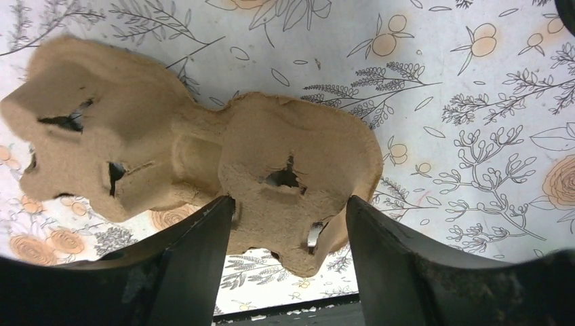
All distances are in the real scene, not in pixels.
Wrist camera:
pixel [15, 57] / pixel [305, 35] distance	6.7 inches
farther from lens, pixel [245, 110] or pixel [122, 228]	pixel [122, 228]
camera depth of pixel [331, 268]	8.8 inches
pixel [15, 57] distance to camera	6.7 inches
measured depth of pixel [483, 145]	6.5 inches
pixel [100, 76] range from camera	6.1 inches
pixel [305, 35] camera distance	5.8 inches
